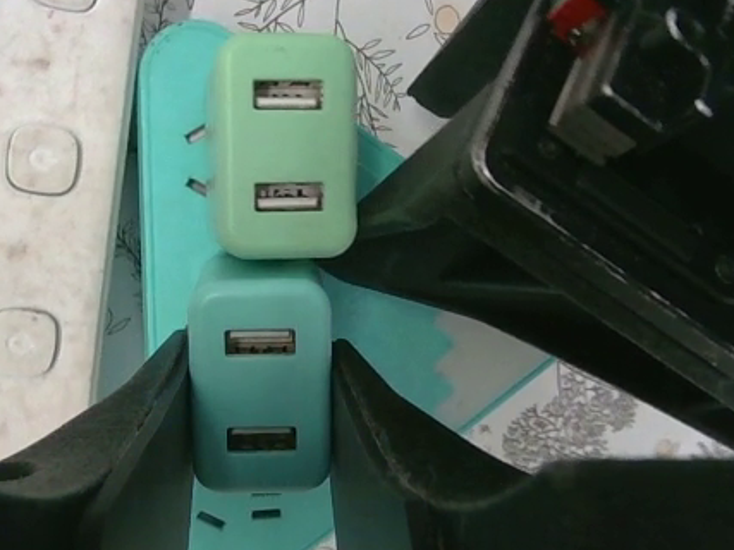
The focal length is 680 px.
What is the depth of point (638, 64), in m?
0.080
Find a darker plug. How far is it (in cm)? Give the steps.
Pixel: (258, 411)
Opposite edges: (259, 262), (259, 492)
Size in the image = 492 − 262 = 230 px
True size ≈ 4.1 cm
Distance from the camera = focal length × true size ÷ size in the image = 680 × 4.1 ÷ 230 = 12.1 cm
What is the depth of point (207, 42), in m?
0.159
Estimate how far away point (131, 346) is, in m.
0.191
